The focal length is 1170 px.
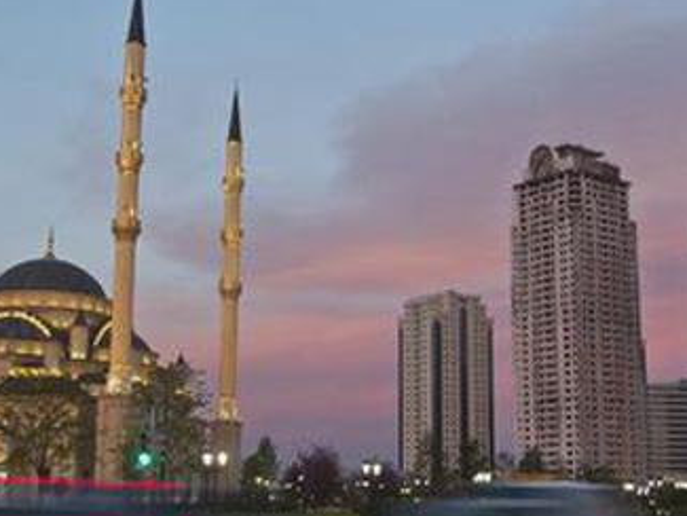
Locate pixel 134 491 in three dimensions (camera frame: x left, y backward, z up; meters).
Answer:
(1.55, -8.66, -1.73)

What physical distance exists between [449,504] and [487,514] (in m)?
0.77

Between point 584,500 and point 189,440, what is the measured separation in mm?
55957

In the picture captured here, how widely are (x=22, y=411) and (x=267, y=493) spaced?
18.9m

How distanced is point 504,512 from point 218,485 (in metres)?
63.9

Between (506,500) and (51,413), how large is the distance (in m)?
65.8

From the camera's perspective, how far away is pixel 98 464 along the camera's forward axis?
257 feet

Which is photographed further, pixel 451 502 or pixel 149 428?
pixel 149 428

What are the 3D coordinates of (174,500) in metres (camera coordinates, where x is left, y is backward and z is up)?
(1.30, -8.99, -1.86)

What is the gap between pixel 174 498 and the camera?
9.16m

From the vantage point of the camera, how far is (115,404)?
7441 centimetres

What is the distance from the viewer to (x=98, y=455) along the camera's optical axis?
77.1 meters

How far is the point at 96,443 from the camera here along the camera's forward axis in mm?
78605

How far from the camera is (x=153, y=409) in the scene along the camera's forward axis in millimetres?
62648

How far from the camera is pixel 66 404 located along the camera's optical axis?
7684 centimetres

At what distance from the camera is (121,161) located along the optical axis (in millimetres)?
74722

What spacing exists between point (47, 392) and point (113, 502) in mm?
71917

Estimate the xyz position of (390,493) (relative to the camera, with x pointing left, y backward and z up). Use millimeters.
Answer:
(-2972, -74704, -15061)

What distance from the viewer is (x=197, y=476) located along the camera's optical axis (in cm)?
7484
